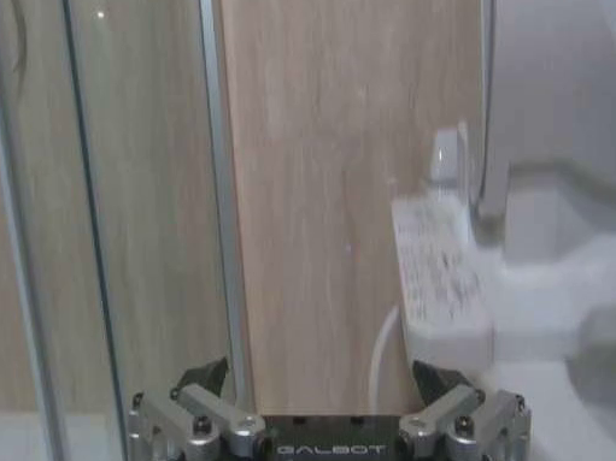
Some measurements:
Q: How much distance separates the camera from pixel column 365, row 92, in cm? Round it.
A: 73
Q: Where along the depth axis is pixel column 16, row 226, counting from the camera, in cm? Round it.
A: 38
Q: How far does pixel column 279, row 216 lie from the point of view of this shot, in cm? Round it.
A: 77
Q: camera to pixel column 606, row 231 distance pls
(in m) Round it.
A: 0.35
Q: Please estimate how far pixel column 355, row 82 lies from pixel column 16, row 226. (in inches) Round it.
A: 22
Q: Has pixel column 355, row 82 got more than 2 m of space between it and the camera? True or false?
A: false
